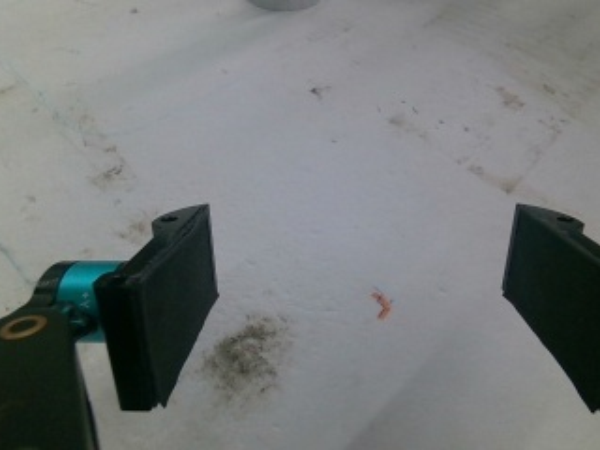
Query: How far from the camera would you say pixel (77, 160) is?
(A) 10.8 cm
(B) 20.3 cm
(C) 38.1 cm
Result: (B) 20.3 cm
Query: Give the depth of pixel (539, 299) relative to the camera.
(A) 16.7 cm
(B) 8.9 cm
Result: (B) 8.9 cm
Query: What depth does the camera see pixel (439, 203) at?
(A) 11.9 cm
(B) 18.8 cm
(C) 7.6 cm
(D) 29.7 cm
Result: (B) 18.8 cm
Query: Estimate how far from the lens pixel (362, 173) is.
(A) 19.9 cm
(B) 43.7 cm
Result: (A) 19.9 cm
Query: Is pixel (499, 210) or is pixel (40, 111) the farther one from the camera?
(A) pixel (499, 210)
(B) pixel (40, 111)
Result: (B) pixel (40, 111)
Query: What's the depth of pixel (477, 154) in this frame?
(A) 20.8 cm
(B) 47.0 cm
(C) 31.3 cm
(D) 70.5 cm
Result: (A) 20.8 cm
